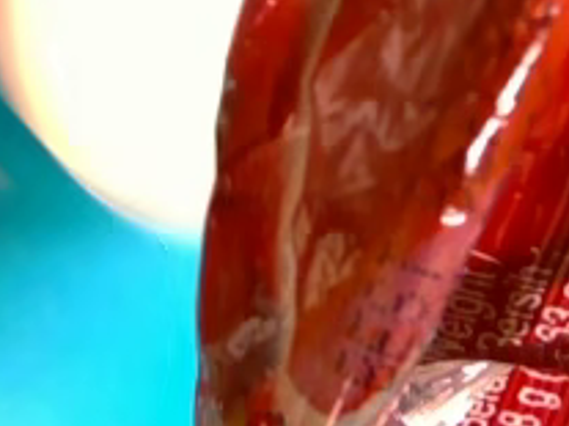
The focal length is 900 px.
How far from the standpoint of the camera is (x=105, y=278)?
0.28 m

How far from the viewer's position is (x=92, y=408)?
295 mm

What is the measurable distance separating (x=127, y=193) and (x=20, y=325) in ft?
0.25

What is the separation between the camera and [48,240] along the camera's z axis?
0.909 ft

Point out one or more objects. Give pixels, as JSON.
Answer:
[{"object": "red wrapper", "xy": [520, 119]}]

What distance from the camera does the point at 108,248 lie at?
11.11 inches

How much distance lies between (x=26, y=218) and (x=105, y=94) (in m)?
0.06

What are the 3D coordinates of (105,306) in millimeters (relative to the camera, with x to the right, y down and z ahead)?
(-58, 30, 287)

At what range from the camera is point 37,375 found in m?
0.29

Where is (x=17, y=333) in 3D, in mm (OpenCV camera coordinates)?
(-85, 39, 283)

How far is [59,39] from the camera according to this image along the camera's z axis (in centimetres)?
22.0

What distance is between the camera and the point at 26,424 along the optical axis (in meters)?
0.29

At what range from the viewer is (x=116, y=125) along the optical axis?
23.2cm
